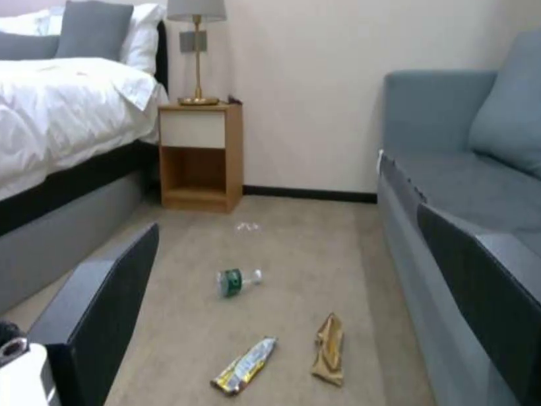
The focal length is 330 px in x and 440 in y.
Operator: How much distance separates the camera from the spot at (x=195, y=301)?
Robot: Measured from the camera, the spot at (x=195, y=301) is 108.8cm away.
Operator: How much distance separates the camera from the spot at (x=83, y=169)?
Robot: From the viewpoint of this photo, the spot at (x=83, y=169) is 128.8cm away.
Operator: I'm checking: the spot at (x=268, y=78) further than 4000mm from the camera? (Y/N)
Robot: N
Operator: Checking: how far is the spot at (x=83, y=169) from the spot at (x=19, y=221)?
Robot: The estimated distance from the spot at (x=19, y=221) to the spot at (x=83, y=169) is 30.6cm.
